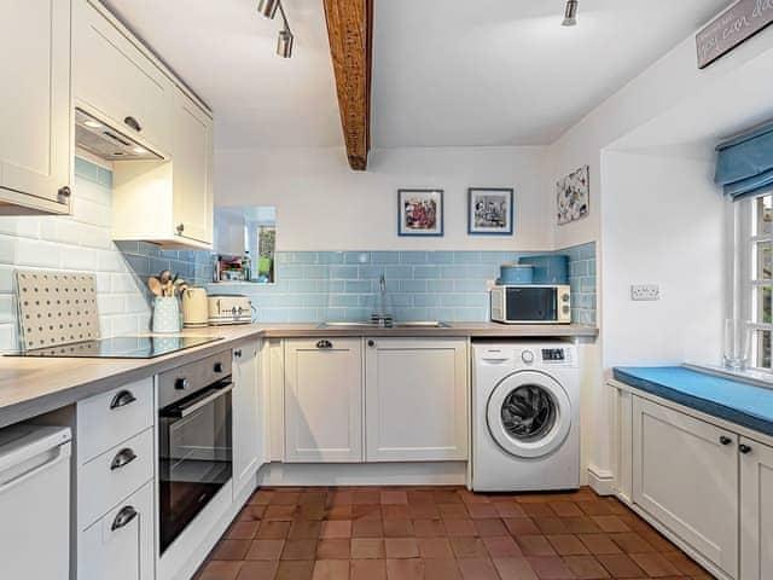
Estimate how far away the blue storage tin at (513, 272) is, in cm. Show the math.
Opposite edges: (499, 274), (533, 274)
Real size ≈ 23.0 cm
Size in pixels = 533 - 499 = 34 px
Focal length ≈ 430 px
Depth = focal length * real size / size in pixels = 430 * 23.0 / 34 = 290.9 cm
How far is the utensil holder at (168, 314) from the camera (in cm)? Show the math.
Opposite edges: (166, 296), (166, 333)
Real size ≈ 20.0 cm
Size in pixels = 333 - 296 = 37 px
Depth = focal length * real size / size in pixels = 430 * 20.0 / 37 = 232.4 cm
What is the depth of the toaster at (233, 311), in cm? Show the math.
Opposite edges: (207, 309), (253, 309)
Real size ≈ 29.7 cm
Size in pixels = 253 - 207 = 46 px
Depth = focal length * real size / size in pixels = 430 * 29.7 / 46 = 277.6 cm
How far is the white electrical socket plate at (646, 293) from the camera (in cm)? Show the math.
Opposite edges: (629, 292), (660, 292)
Real size ≈ 17.4 cm
Size in pixels = 660 - 629 = 31 px
Depth = focal length * real size / size in pixels = 430 * 17.4 / 31 = 241.4 cm
